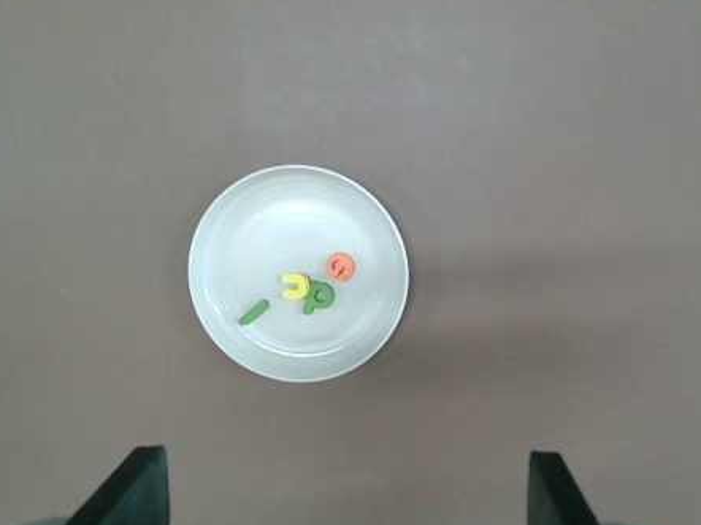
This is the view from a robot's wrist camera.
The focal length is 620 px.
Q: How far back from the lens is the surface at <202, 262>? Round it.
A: 57 cm or so.
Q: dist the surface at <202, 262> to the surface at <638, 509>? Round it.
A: Around 48 cm.
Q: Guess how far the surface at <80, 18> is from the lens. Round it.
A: It's about 56 cm away.
